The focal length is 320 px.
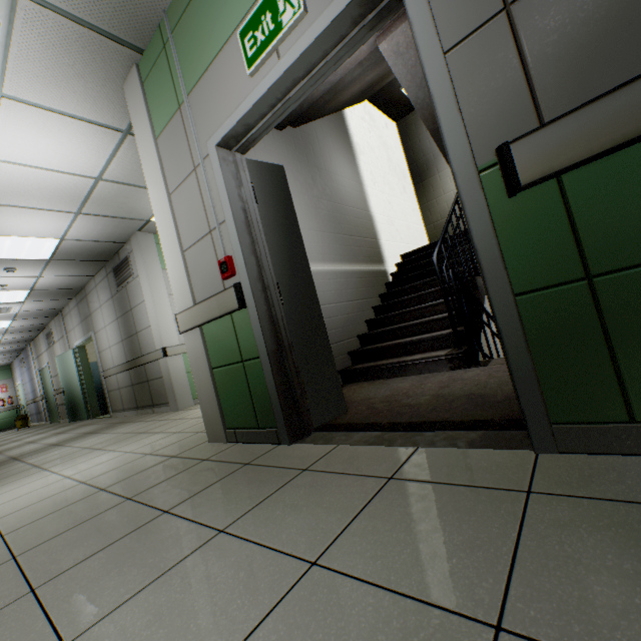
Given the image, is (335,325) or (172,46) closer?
(172,46)

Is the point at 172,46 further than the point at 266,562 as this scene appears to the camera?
Yes

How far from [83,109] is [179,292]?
2.07 meters

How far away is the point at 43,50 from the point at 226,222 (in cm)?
203

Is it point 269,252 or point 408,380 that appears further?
point 408,380

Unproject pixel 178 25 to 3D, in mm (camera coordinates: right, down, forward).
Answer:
(-1032, -2148, 2334)

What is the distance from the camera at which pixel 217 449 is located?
2.48 meters

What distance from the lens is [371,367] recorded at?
143 inches

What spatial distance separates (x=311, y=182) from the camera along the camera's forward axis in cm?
446

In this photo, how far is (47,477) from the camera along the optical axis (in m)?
3.05

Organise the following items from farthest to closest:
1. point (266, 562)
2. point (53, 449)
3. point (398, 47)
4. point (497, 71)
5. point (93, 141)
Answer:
1. point (53, 449)
2. point (93, 141)
3. point (398, 47)
4. point (497, 71)
5. point (266, 562)

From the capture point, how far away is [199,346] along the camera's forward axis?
2652 millimetres

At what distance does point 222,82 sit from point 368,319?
324 cm

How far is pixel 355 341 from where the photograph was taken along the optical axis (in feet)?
14.3

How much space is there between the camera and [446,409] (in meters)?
2.02

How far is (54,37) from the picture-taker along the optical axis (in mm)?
2385

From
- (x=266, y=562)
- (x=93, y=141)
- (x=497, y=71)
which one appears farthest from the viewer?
(x=93, y=141)

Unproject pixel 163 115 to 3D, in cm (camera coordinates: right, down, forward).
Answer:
(-128, -167, 261)

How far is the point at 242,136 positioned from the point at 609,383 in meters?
2.38

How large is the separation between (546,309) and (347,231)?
155 inches

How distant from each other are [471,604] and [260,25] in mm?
2626

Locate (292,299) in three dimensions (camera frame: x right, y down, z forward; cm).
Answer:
(-21, -16, 244)

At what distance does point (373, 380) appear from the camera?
3676 mm
